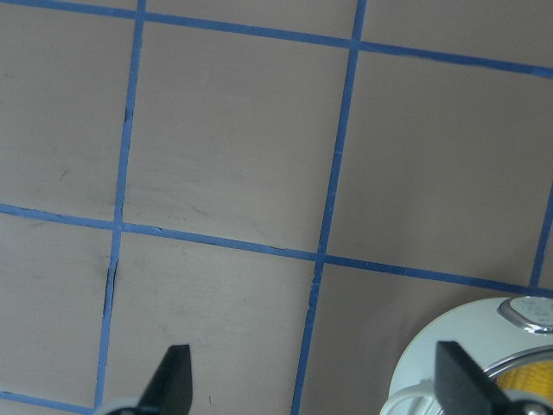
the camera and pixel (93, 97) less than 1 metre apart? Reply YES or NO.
YES

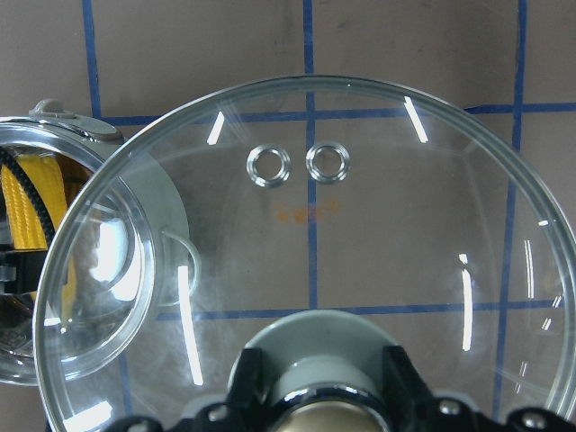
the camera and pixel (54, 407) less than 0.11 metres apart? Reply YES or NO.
NO

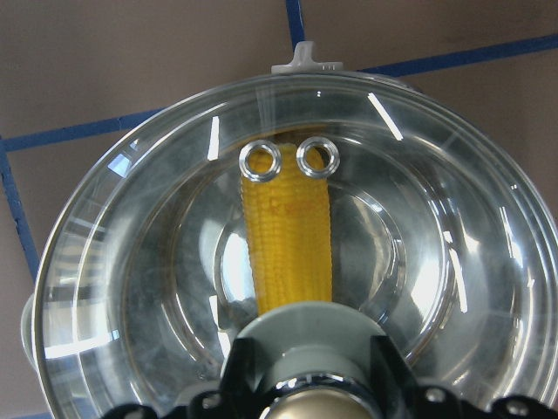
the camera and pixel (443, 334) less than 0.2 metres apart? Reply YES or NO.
NO

